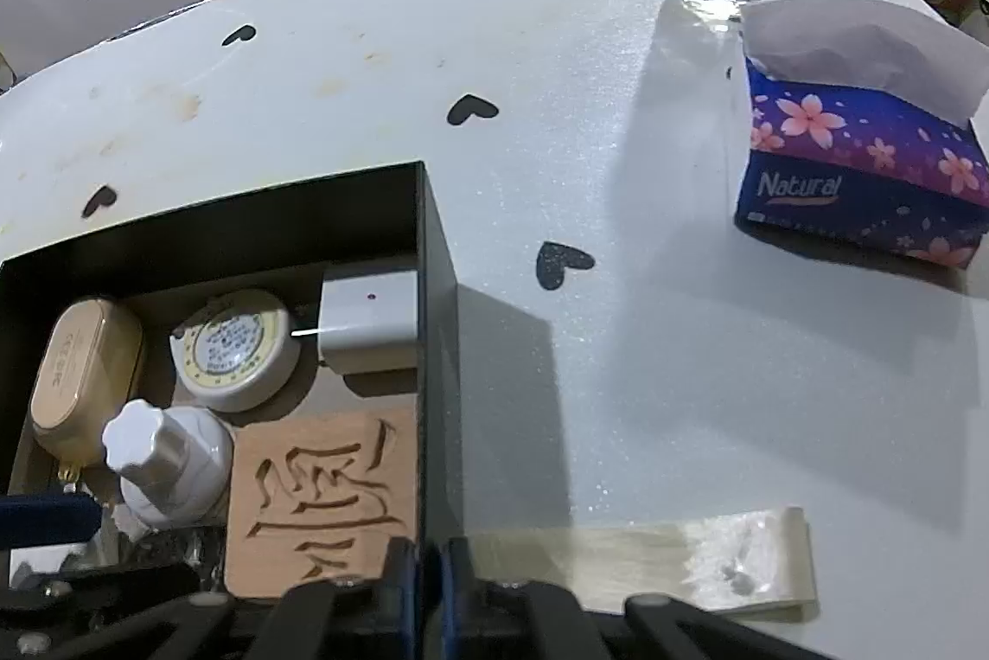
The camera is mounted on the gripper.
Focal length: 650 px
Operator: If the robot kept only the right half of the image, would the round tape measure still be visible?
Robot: no
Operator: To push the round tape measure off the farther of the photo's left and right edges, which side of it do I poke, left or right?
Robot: left
